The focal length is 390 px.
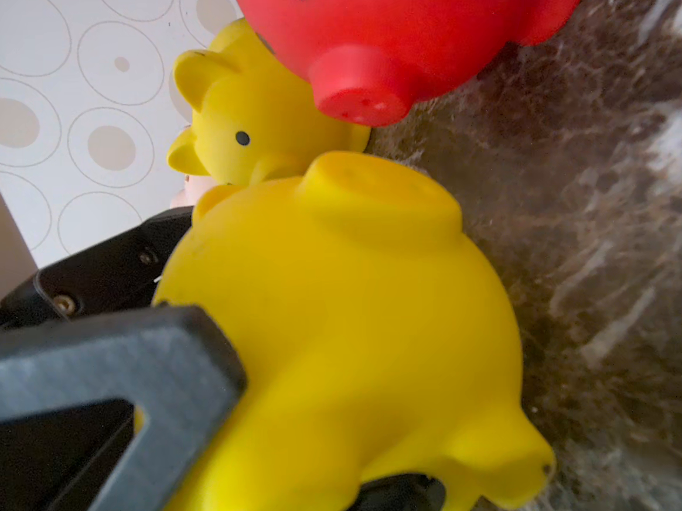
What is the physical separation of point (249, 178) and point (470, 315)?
7.16 inches

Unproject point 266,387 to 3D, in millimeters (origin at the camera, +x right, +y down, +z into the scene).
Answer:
(-13, 22, 71)

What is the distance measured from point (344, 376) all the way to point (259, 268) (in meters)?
0.03

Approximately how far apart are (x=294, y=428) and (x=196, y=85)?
19.9 cm

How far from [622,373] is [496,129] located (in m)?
0.09

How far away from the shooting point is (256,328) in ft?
0.24

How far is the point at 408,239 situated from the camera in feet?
0.28

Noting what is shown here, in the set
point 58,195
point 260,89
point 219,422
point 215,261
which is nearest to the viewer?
point 219,422

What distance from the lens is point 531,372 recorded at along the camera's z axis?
0.357 feet

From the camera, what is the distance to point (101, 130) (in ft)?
2.01

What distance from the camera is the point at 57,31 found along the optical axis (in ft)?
1.98

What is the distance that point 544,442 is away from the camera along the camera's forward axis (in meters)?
0.08

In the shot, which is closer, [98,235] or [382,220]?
[382,220]

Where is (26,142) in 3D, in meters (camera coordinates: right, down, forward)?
(-0.421, -0.139, 0.588)

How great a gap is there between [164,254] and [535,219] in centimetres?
14.3

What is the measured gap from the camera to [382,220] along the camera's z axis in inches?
3.30

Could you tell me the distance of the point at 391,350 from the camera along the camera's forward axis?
7.6 centimetres

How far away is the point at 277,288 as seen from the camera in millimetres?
78

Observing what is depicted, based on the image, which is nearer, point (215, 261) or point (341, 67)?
point (215, 261)

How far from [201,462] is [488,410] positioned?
0.06m

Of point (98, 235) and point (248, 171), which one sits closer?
point (248, 171)

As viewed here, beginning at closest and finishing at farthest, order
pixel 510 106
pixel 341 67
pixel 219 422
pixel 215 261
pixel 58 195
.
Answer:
pixel 219 422 → pixel 215 261 → pixel 341 67 → pixel 510 106 → pixel 58 195

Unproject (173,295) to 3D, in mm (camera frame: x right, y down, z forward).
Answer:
(-33, 8, 82)
